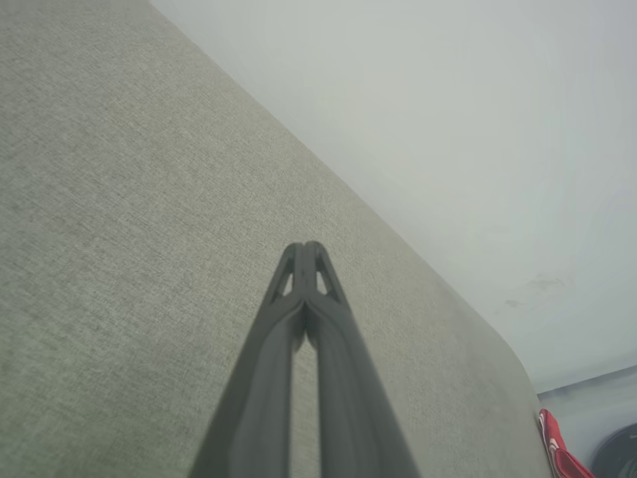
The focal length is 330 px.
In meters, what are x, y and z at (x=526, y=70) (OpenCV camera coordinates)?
(0.349, -0.284, 0.524)

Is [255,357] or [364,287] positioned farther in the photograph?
[364,287]

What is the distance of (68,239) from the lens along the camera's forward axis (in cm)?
15.7

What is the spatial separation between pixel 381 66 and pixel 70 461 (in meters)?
0.599

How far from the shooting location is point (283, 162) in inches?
13.82

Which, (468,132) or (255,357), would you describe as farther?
(468,132)

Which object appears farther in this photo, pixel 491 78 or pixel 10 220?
pixel 491 78

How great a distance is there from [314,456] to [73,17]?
1.191 ft

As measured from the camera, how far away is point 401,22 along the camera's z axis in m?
0.499

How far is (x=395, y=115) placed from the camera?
1.932ft

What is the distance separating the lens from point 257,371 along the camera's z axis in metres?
0.062

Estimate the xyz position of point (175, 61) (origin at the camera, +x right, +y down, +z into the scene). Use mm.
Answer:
(-142, -177, 315)

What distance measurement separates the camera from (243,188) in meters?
0.273

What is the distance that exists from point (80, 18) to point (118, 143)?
139 mm

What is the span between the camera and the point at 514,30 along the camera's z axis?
491 mm

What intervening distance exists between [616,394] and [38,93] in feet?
4.558

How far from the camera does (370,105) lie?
0.582 meters
